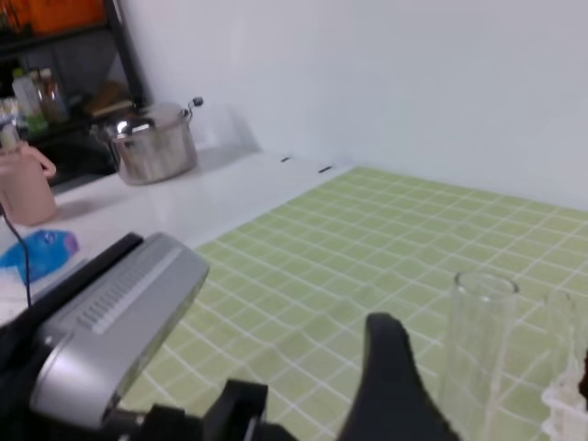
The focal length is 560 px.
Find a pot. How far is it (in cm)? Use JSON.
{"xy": [150, 141], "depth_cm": 127.6}
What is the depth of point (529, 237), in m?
0.739
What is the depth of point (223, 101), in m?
1.435
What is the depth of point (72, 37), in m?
1.683
